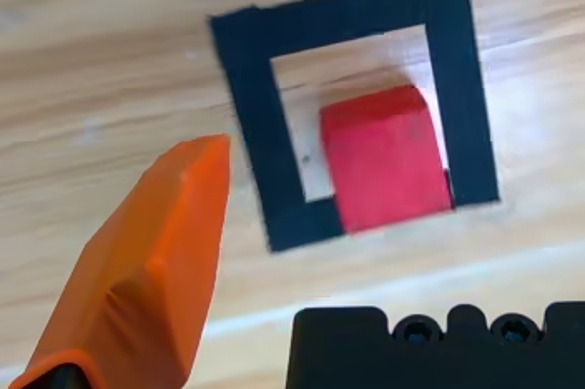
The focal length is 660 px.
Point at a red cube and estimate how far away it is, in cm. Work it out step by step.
Position in the image: (381, 148)
Opposite edges: (332, 171), (438, 144)
Size in pixels = sqrt((438 - 332)^2 + (171 - 144)^2) = 109 px
Real size ≈ 3.9 cm
Distance from the camera = focal length * real size / size in pixels = 660 * 3.9 / 109 = 23.6 cm
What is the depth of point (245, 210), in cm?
27.6
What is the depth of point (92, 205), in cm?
26.9
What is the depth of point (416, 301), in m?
0.294
